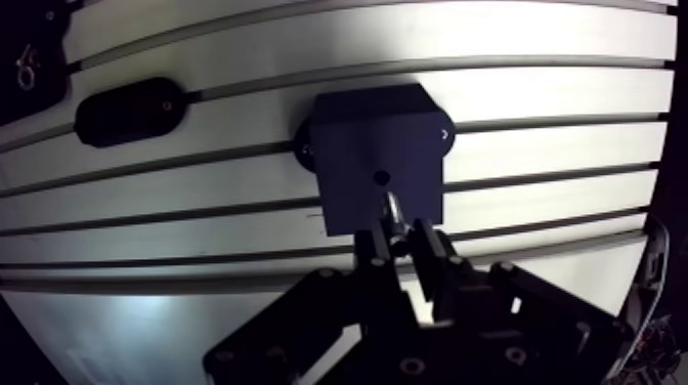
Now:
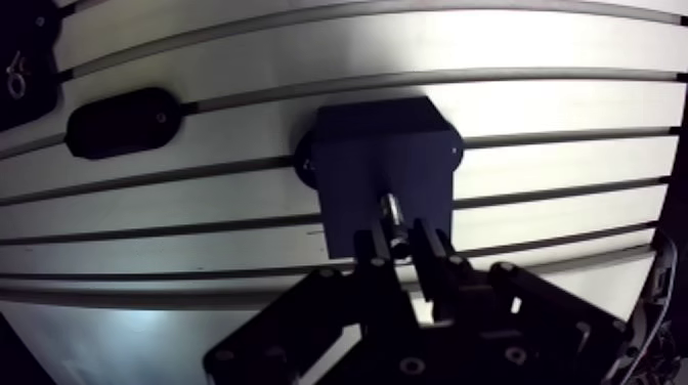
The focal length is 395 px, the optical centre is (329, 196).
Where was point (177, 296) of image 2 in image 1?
[181, 281]
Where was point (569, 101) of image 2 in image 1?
[557, 88]
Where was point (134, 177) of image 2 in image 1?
[140, 164]
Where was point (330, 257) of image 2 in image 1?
[328, 234]
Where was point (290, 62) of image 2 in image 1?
[289, 52]
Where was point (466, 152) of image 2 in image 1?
[457, 136]
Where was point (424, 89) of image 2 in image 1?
[416, 77]
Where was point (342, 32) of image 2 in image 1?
[339, 23]
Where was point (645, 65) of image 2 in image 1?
[631, 52]
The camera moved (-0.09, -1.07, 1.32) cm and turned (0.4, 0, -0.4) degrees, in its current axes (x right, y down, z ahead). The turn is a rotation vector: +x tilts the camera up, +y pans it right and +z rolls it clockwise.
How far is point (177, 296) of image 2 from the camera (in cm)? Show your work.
In image 1: (181, 281)
Lens distortion: too large to triangulate
Estimated depth ≈ 35.4 cm
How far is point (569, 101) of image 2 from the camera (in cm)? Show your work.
In image 1: (557, 88)
Lens distortion: too large to triangulate
Estimated depth ≈ 24.9 cm
